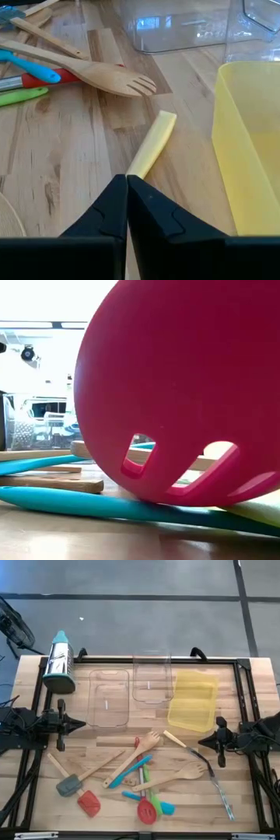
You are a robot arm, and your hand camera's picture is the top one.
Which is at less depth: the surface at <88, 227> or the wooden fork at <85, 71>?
The surface at <88, 227> is nearer the lens.
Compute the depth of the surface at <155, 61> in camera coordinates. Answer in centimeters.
Somewhere near 36.7 cm.
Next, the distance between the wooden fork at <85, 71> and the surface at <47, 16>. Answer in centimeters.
30.1 cm or so.
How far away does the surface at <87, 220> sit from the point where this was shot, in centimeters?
Its depth is about 6.4 cm.
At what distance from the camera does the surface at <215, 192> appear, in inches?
Close to 8.3 in.
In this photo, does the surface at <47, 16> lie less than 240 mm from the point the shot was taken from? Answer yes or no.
no
